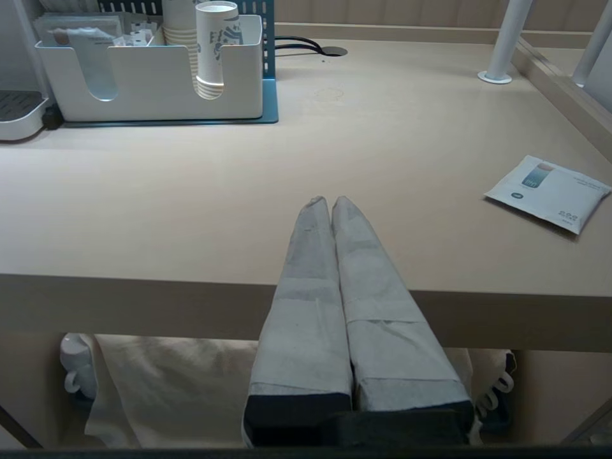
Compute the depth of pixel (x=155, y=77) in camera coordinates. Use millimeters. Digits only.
536
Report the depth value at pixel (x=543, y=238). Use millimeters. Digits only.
425
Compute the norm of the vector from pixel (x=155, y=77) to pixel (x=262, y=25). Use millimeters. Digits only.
180
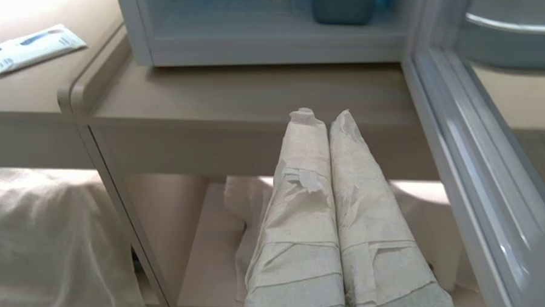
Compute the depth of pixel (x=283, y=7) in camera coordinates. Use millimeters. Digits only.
555
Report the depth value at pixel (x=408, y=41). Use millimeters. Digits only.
463
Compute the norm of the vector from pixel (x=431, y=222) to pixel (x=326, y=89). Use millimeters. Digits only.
366
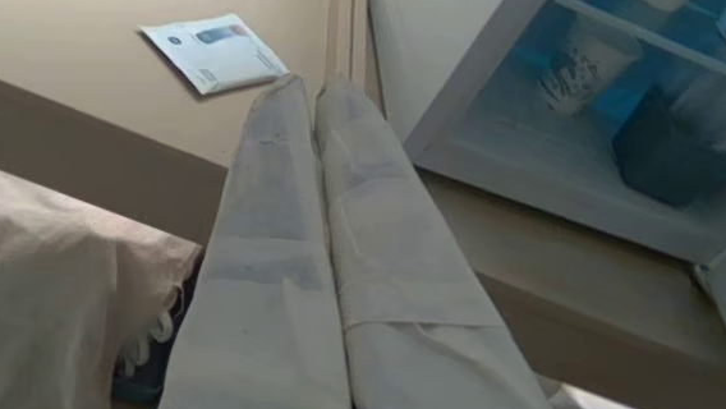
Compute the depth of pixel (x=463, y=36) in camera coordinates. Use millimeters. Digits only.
713
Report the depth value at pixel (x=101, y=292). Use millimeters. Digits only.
937
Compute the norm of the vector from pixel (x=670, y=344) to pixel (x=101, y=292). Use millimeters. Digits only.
590
